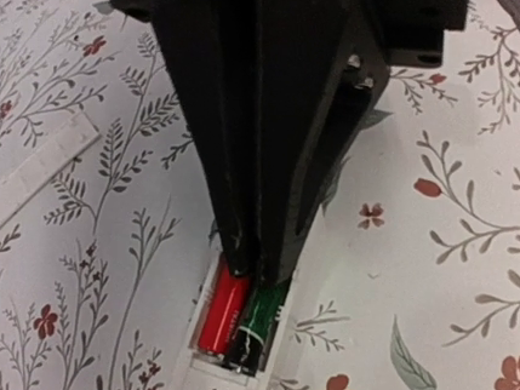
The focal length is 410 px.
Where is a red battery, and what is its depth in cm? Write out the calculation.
Location: (232, 290)
Edges: (212, 354), (234, 277)
Size in the image = √((234 - 212)² + (354 - 277)²) = 80 px
Real size ≈ 2.4 cm
Depth = focal length × real size / size in the image = 410 × 2.4 / 80 = 12.3 cm
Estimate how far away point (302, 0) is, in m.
0.082
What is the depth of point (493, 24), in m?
0.193
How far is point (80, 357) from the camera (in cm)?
14.3
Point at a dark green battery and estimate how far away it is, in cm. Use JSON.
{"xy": [253, 332], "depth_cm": 11.9}
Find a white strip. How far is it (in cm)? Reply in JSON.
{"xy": [13, 190], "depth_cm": 19.0}
